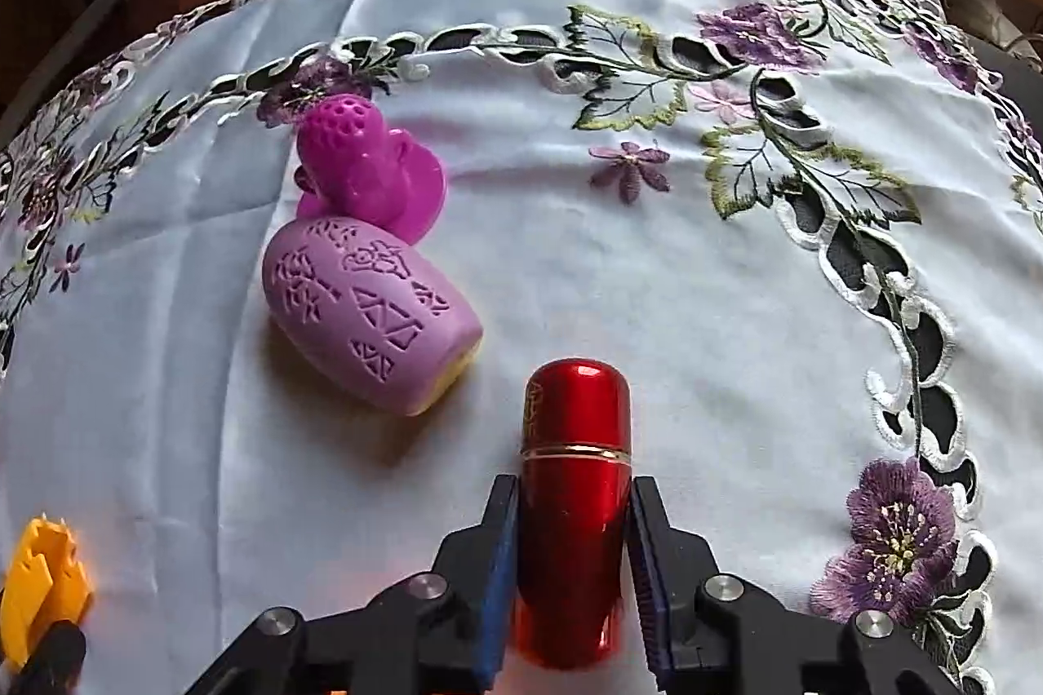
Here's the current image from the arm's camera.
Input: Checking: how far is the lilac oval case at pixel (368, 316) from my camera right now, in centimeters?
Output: 12
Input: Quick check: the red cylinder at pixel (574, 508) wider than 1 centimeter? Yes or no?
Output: yes
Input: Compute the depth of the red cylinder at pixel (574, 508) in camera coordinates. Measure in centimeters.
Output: 10
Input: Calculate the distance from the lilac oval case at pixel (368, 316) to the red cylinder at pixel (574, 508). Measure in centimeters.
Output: 7
